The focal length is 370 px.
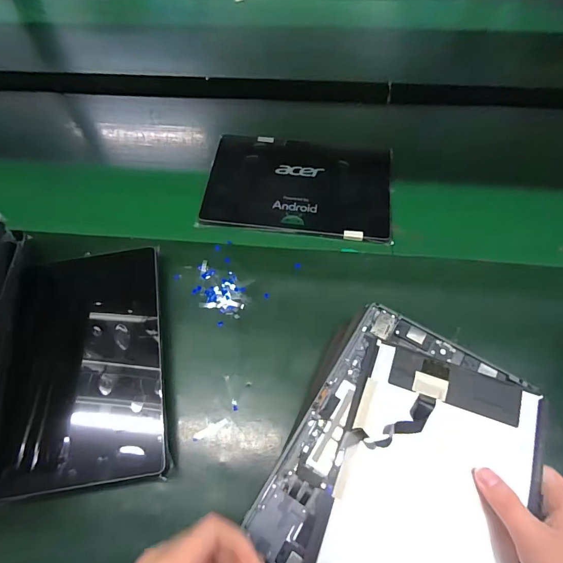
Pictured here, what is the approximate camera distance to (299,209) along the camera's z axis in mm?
503

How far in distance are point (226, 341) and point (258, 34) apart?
40.14 inches

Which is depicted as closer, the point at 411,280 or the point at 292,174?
the point at 411,280

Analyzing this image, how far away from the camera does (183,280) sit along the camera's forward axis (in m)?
0.452

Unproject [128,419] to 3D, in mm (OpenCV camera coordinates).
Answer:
(-317, 286, 722)

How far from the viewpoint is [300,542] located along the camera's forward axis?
0.293 m

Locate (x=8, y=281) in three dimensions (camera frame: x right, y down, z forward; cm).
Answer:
(-30.6, 0.0, 39.3)

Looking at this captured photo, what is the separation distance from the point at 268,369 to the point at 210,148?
359 mm

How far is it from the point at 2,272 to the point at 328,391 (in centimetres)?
37.0

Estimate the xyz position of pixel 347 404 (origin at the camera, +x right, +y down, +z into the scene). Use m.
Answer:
(0.061, 0.117, 0.344)

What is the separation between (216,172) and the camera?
0.529 m

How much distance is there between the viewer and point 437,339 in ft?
1.241

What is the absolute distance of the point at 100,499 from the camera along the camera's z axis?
340mm

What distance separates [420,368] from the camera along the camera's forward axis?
1.168 ft

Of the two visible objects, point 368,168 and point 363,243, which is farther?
point 368,168

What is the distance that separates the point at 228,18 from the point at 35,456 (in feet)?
3.863

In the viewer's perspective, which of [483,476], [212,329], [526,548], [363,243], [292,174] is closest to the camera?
[526,548]

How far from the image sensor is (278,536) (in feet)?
0.964

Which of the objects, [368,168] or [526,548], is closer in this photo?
[526,548]

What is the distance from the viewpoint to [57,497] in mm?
344

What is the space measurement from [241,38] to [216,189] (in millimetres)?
842

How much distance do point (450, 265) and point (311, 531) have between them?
1.103ft

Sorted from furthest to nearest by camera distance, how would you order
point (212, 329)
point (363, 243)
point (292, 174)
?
point (292, 174) > point (363, 243) > point (212, 329)
